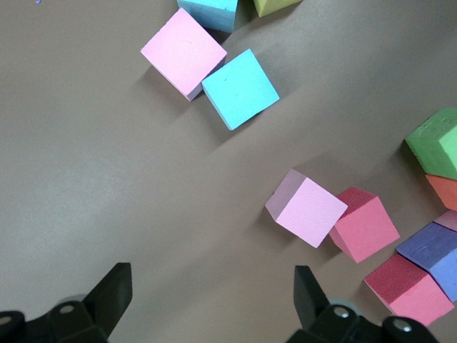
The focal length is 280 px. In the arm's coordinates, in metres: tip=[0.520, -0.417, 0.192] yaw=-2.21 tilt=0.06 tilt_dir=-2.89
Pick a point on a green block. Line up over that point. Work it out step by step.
Green block: at (432, 142)
Spot straight below the gripper: (215, 203)
Offset right in the picture ≈ 0.250 m
Offset up in the picture ≈ 0.074 m
Picture right, in the arm's axes = (cos(yaw), sin(yaw)) = (cos(-2.21), sin(-2.21)) = (-0.597, -0.803)
Picture up, in the arm's axes = (-sin(yaw), cos(yaw)) = (0.803, -0.597)
Move = offset right · picture right + offset up · picture up = 0.250 · (-0.597, -0.803) + 0.074 · (0.803, -0.597) = (-0.090, -0.245) m
New position = tip + move = (0.520, -0.417) + (-0.090, -0.245) = (0.430, -0.662) m
Length of the move = √((-0.090)² + (-0.245)²) = 0.261 m
Lined up to begin with (within 0.02 m)? 0.261 ≥ 0.02, so no
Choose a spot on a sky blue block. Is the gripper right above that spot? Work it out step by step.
Sky blue block: at (240, 91)
Spot straight below the gripper: (215, 203)
Offset right in the picture ≈ 0.029 m
Offset up in the picture ≈ 0.131 m
Picture right, in the arm's axes = (cos(yaw), sin(yaw)) = (cos(-2.21), sin(-2.21)) = (-0.597, -0.803)
Picture up, in the arm's axes = (-sin(yaw), cos(yaw)) = (0.803, -0.597)
Move = offset right · picture right + offset up · picture up = 0.029 · (-0.597, -0.803) + 0.131 · (0.803, -0.597) = (0.088, -0.101) m
New position = tip + move = (0.520, -0.417) + (0.088, -0.101) = (0.608, -0.518) m
Length of the move = √(0.088² + (-0.101)²) = 0.134 m
Lined up (within 0.02 m)? 0.134 ≥ 0.02, so no
